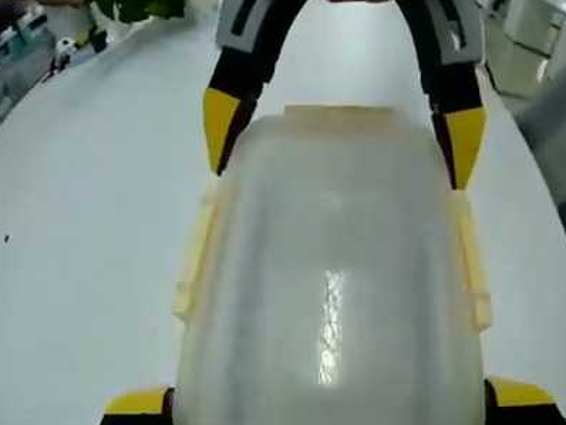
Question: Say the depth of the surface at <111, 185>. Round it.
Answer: 0.26 meters.

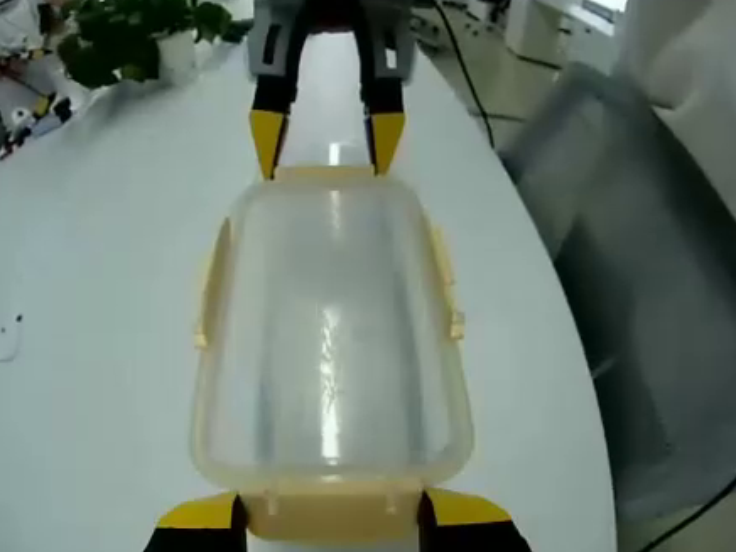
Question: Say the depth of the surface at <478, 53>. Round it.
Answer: 2.89 meters.

